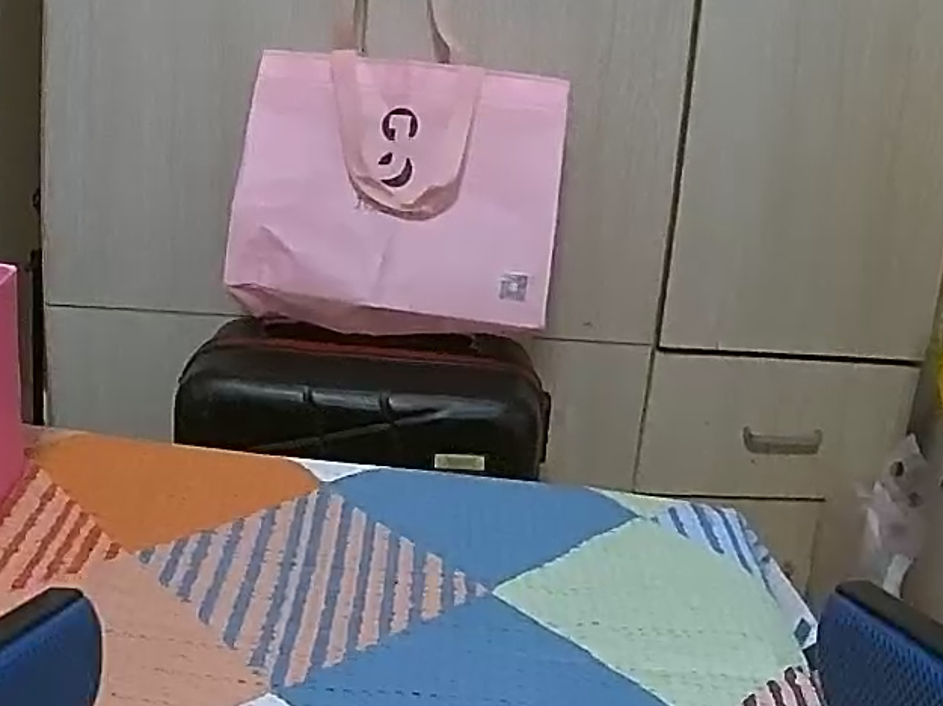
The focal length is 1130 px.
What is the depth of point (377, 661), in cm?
43.5
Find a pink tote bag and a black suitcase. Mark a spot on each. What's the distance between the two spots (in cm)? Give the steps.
Pink tote bag: at (394, 199), depth ≈ 107.9 cm
Black suitcase: at (267, 389), depth ≈ 104.3 cm
Difference across the image ≈ 21.5 cm
Depth difference = 107.9 - 104.3 = 3.6 cm
Total distance = √(difference across the image² + depth difference²) = √(21.5² + 3.6²) = 21.8 cm
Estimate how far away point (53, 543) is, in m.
0.489
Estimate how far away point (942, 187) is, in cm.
121.8
